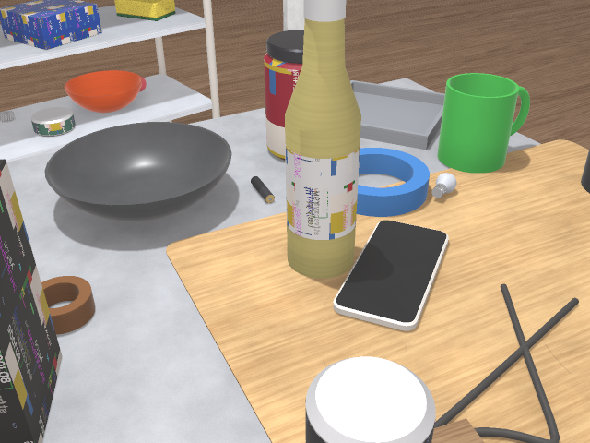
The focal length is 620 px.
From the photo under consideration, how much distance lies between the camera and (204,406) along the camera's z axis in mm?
424

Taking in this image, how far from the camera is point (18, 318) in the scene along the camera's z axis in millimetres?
375

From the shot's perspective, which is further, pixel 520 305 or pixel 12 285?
pixel 520 305

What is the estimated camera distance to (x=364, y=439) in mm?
236

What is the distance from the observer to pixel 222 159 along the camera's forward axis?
66.1 centimetres

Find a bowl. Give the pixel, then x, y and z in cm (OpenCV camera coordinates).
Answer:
(139,170), at (-17.4, -5.7, 70.0)

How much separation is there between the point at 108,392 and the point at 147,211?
7.36 inches

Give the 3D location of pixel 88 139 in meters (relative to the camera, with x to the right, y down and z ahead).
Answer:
(-0.226, -0.089, 0.683)

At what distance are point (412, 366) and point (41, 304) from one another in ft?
0.861

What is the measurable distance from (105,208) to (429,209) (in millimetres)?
315

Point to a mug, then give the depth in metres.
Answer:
(479, 121), 0.666 metres

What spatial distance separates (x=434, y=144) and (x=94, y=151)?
400mm

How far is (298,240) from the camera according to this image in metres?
0.527

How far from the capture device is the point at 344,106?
0.466 metres

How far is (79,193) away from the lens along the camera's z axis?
2.103 feet

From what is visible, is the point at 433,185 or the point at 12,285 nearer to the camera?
the point at 12,285

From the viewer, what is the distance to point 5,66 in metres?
1.147

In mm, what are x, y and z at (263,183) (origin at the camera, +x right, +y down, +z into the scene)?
(-34, -41, 667)

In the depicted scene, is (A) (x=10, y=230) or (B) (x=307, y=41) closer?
(A) (x=10, y=230)
